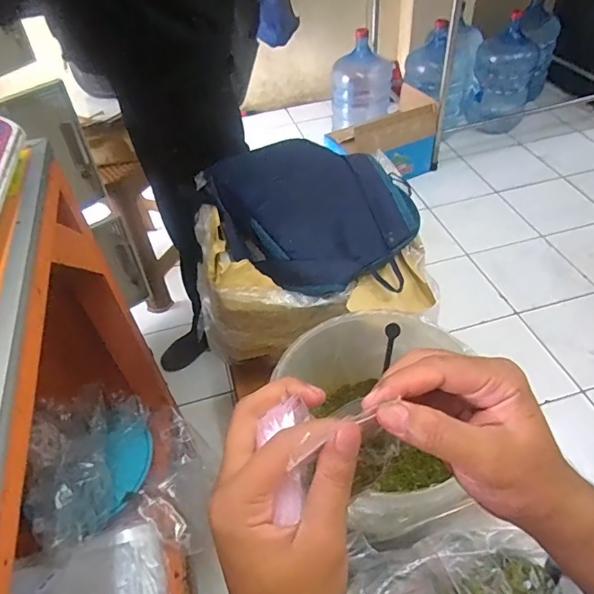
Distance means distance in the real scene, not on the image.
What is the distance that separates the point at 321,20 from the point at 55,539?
220.0 centimetres

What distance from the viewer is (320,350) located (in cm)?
64.0

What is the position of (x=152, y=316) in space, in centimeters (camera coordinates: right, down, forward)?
(-46.0, 6.1, 154.1)

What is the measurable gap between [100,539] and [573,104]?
2.310 metres

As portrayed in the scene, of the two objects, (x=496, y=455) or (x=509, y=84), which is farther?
(x=509, y=84)

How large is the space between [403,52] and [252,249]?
2.303 m

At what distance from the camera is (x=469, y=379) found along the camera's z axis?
0.258 metres

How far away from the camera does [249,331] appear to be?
2.357ft

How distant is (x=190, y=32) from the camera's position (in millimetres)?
861

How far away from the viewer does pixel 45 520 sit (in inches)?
31.01

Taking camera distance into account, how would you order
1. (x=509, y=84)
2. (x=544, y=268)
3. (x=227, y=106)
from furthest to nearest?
(x=509, y=84) → (x=544, y=268) → (x=227, y=106)

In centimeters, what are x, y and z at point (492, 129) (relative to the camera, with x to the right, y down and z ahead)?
(84.1, -72.2, 207.9)

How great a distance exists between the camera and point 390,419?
25.1 centimetres

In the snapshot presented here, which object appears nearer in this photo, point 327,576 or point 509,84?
point 327,576

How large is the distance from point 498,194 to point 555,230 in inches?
9.00

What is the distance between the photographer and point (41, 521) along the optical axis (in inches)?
30.93

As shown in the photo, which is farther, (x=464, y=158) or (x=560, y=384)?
(x=464, y=158)

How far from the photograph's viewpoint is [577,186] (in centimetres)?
168.5

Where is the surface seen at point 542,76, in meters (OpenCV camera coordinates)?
(1.134, -1.019, 2.234)

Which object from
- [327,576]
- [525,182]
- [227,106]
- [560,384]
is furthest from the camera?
[525,182]

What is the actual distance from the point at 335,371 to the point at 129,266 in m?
0.903

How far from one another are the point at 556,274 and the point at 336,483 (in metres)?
1.572

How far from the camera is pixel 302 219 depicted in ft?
2.399
